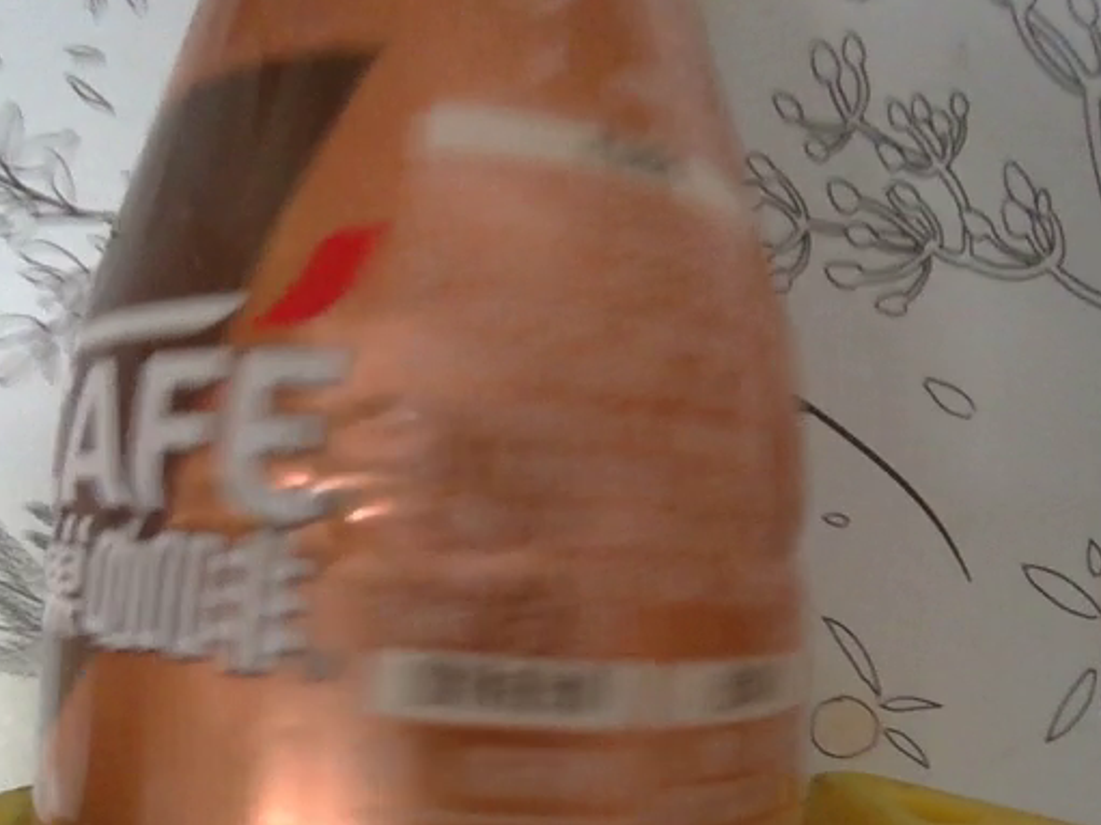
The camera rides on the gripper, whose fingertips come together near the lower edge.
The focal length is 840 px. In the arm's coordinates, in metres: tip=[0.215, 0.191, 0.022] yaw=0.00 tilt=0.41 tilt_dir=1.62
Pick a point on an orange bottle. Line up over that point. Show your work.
Orange bottle: at (453, 522)
Spot straight below the gripper: (447, 817)
Offset right in the picture ≈ 0.002 m
Offset up in the picture ≈ 0.035 m
Picture right, in the arm's axes = (cos(yaw), sin(yaw)) = (cos(0.00), sin(0.00)) = (1.000, 0.000)
Picture up, in the arm's axes = (-sin(yaw), cos(yaw)) = (0.000, 1.000)
Move = offset right × picture right + offset up × picture up = 0.002 × (1.000, 0.000) + 0.035 × (0.000, 1.000) = (0.002, 0.035) m
New position = tip + move = (0.215, 0.191) + (0.002, 0.035) = (0.217, 0.226) m
Length of the move = √(0.002² + 0.035²) = 0.035 m
Lined up already (within 0.02 m)? 0.035 ≥ 0.02, so no
